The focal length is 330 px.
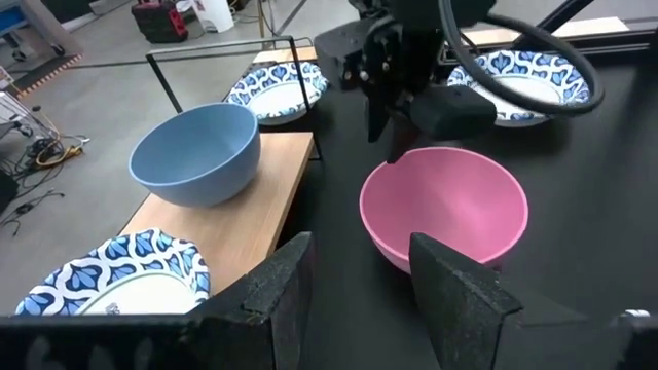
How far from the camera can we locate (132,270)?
33.2 cm

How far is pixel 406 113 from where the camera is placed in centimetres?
28.2

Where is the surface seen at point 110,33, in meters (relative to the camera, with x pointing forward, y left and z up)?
(4.351, 2.924, 2.046)

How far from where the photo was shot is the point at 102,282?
0.325 metres

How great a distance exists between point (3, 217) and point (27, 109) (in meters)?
1.321

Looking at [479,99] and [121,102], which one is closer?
[479,99]

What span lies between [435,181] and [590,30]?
51.8 centimetres

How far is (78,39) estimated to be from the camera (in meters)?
4.394

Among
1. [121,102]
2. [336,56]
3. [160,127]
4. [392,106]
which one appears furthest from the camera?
[121,102]

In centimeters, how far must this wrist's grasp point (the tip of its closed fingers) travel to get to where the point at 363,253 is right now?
26.3

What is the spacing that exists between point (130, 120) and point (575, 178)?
9.581ft

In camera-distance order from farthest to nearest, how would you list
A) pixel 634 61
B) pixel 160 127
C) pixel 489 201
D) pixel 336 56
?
pixel 634 61
pixel 160 127
pixel 489 201
pixel 336 56

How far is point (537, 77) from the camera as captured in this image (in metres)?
0.507

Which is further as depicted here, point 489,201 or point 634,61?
point 634,61

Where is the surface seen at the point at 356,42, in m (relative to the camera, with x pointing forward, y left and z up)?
(0.252, -0.019, 0.111)

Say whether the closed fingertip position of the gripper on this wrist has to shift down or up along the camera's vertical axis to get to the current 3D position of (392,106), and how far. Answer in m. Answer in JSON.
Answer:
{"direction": "up", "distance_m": 0.090}

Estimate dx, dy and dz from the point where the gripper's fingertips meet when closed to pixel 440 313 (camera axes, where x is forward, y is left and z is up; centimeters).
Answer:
(-2.8, -1.7, -1.2)

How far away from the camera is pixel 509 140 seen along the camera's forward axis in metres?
0.450

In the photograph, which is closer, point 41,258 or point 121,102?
point 41,258

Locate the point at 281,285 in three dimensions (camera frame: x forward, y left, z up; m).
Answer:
(0.069, 0.010, -0.020)

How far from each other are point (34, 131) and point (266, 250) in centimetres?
331.1

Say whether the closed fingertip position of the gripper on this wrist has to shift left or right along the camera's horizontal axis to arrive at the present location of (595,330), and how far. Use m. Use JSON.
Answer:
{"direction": "right", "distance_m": 0.022}

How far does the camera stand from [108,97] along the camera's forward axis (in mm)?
2979

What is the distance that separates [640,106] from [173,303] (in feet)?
2.063

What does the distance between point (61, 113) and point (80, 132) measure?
0.555m

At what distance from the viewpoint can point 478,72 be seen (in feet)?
0.602

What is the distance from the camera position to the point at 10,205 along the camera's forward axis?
6.745ft
